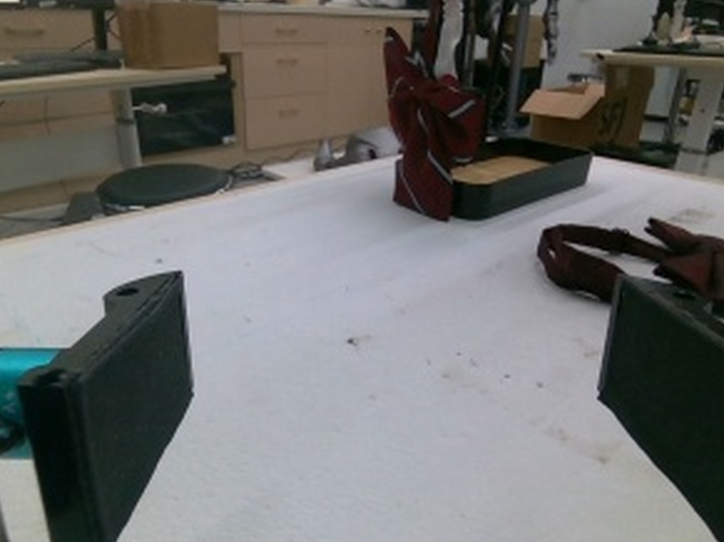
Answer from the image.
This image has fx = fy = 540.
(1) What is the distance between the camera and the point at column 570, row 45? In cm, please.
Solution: about 377.1 centimetres
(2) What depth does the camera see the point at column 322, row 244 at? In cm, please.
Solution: about 37.9 centimetres
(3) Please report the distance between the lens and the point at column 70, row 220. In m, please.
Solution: about 2.099 metres
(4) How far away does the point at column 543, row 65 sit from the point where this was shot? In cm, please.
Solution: about 372.3 centimetres
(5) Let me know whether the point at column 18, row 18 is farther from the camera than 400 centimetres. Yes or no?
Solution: no
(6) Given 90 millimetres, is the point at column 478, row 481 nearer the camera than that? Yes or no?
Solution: no
